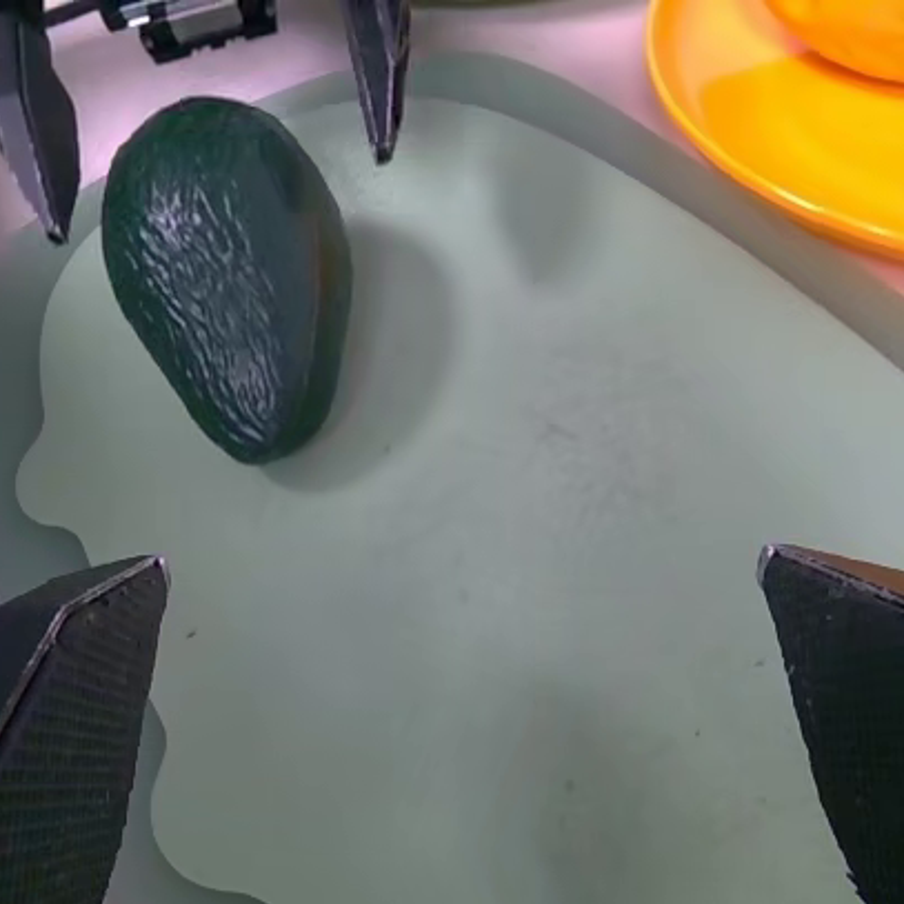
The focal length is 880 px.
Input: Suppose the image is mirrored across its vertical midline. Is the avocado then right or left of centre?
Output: right
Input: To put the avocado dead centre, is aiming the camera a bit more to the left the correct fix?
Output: yes
